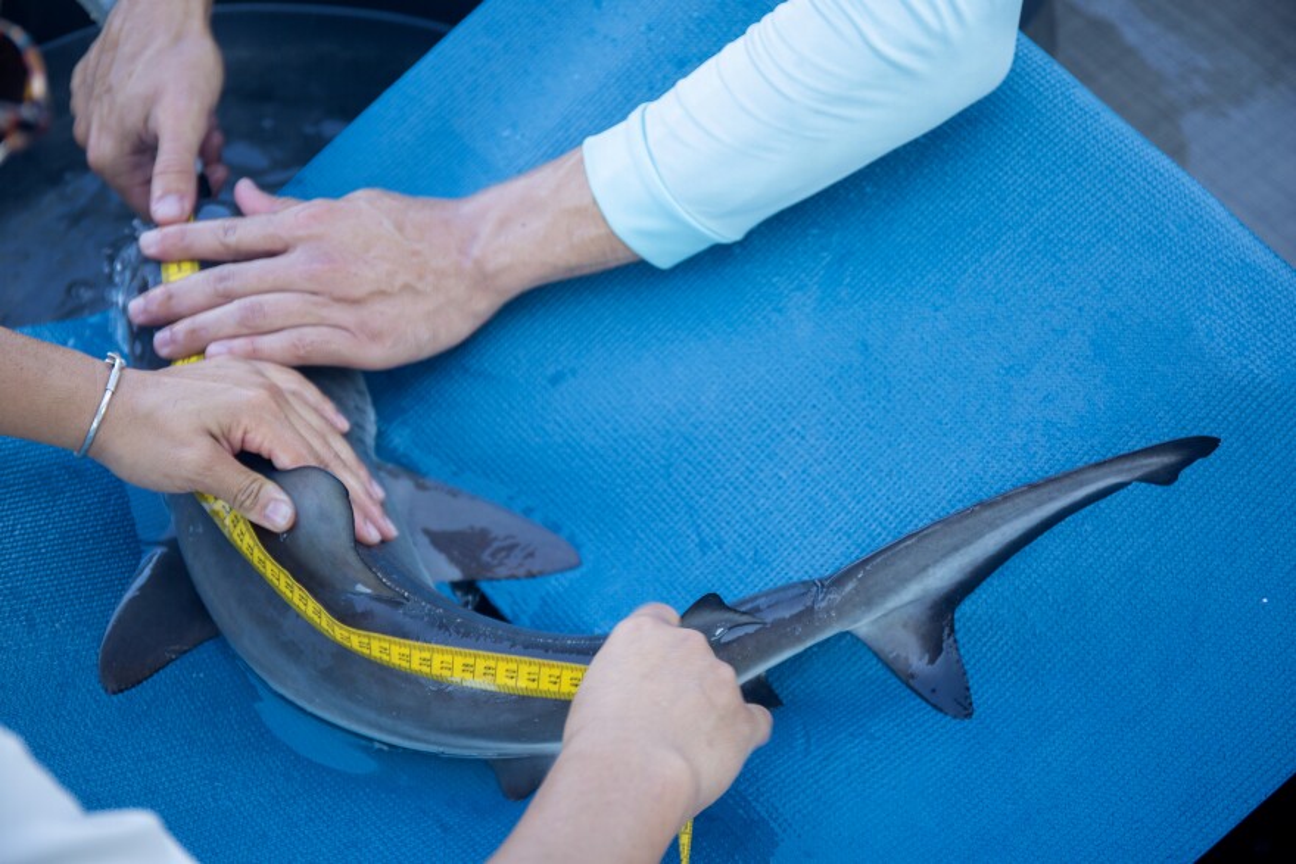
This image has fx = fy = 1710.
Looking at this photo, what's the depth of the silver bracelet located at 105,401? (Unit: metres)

Roughly 0.900 m

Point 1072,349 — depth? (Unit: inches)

Roughly 42.6 in

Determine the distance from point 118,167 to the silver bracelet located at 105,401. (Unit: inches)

Roughly 11.2 in

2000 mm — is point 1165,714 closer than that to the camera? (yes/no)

Yes

